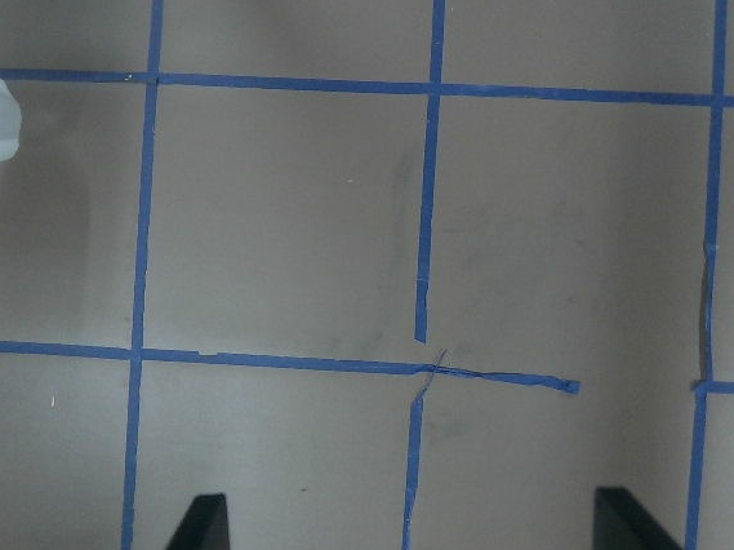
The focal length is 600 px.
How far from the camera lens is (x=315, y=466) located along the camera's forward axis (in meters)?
0.510

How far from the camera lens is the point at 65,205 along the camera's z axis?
517mm

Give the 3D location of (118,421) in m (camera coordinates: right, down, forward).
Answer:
(-0.216, 0.127, 0.515)

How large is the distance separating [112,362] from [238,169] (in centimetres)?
19.9

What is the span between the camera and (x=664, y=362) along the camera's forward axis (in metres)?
0.503

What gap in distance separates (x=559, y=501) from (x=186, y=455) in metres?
0.321

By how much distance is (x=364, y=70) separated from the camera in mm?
511

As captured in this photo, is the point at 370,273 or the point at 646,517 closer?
the point at 646,517

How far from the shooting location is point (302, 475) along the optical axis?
510 millimetres

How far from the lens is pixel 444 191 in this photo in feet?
1.668

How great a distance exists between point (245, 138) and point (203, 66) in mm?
72

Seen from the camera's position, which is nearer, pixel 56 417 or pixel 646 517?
pixel 646 517

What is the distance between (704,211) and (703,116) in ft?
0.257

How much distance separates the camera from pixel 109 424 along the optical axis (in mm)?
515

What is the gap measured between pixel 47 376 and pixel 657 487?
1.744 ft

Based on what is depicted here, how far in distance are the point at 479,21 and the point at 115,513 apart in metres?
0.525

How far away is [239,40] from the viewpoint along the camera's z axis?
0.514m

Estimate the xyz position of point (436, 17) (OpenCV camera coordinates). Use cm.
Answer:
(5.9, -21.7, 51.0)

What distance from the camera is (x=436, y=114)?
509 millimetres

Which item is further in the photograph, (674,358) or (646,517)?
(674,358)

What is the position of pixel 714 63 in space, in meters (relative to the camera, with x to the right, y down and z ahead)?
(0.288, -0.175, 0.502)
